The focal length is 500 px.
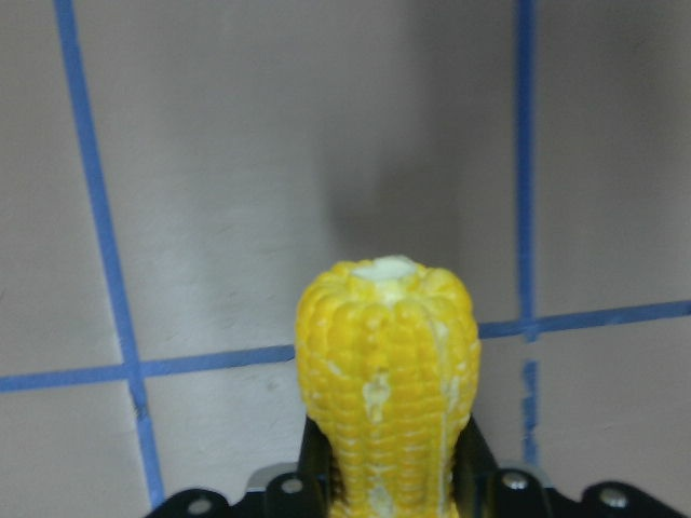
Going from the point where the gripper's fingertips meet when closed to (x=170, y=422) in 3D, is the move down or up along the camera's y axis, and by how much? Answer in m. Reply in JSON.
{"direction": "down", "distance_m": 0.041}

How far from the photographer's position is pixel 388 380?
0.124 metres

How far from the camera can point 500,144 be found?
0.887ft

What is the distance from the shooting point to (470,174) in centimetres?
27.4

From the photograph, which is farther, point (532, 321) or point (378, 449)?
point (532, 321)

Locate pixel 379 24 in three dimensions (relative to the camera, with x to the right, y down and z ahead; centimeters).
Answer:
(1.6, -12.1, 25.5)

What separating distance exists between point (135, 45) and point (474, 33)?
0.565 ft

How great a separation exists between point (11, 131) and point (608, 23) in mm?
314

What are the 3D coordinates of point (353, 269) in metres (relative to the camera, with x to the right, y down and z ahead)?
(0.001, 0.002, 0.143)

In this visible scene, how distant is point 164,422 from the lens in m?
0.305

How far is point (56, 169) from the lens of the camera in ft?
0.860

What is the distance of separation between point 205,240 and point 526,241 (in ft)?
0.586

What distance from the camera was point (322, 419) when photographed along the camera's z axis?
133 millimetres

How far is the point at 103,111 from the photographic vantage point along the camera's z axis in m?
0.257

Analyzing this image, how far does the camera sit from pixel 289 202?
0.282 metres

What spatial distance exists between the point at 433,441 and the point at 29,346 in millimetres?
249

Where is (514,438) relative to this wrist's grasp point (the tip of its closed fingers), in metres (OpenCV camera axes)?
(0.090, 0.052, 0.148)

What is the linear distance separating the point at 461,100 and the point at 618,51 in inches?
3.38

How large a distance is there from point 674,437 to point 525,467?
27.0cm

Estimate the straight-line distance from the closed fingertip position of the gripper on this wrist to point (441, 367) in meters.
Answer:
0.047

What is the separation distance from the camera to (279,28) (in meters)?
0.253

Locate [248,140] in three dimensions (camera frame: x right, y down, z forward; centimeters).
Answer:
(-5.3, -6.5, 26.9)

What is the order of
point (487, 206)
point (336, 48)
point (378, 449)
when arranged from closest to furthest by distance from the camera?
point (378, 449), point (336, 48), point (487, 206)

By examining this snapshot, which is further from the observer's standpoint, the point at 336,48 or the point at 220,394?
the point at 220,394

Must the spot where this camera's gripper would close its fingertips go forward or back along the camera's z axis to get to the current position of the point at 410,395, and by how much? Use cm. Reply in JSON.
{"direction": "back", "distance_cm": 3.5}

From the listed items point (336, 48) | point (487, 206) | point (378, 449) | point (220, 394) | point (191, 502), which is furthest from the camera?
point (220, 394)

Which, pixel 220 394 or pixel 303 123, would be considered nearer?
pixel 303 123
